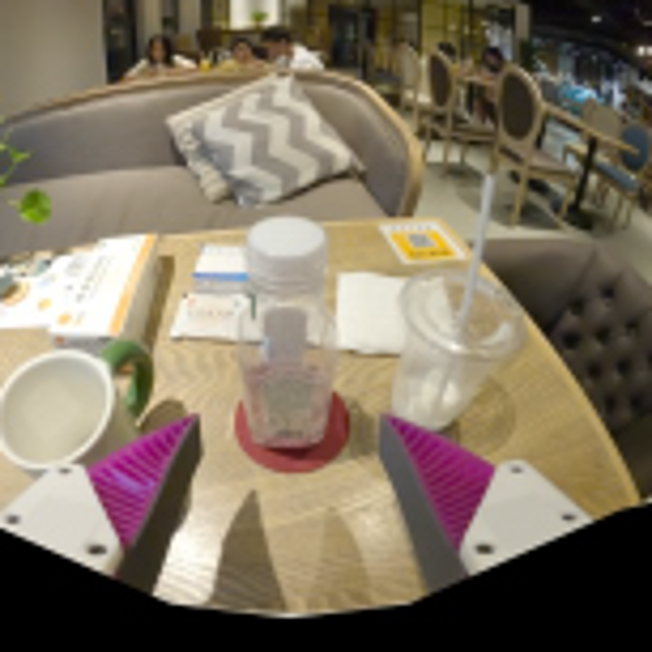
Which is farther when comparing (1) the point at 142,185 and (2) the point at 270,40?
(2) the point at 270,40

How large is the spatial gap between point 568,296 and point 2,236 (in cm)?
149.8

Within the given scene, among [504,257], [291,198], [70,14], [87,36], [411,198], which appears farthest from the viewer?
[87,36]

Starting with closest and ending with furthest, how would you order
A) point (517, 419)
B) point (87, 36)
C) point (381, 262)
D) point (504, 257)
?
point (517, 419), point (381, 262), point (504, 257), point (87, 36)

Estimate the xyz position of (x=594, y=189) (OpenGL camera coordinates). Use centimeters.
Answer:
(276.5, 123.5, -281.2)

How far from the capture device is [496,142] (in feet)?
6.72

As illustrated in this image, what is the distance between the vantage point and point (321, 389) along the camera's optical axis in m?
0.22

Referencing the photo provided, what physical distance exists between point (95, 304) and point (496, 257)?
2.284 feet

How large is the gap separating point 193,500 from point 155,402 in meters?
0.09

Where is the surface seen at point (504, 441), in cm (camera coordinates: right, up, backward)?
(15.1, -10.0, -27.7)

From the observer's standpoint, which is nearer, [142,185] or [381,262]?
[381,262]

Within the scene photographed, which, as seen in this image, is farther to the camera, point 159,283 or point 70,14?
point 70,14

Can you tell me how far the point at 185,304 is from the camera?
1.207 feet

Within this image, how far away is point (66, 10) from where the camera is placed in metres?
1.35

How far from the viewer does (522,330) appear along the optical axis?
21.8 cm

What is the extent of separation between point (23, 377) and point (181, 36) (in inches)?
220.34

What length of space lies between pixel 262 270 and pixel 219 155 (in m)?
0.99

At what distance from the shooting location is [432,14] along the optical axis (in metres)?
4.24

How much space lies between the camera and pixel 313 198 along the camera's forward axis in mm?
1021

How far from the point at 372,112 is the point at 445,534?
3.939 ft

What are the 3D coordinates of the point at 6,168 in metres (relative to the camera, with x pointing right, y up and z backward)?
(-1.271, 0.590, -0.962)

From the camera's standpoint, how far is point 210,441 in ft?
0.87

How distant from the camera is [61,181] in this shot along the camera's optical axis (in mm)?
1049
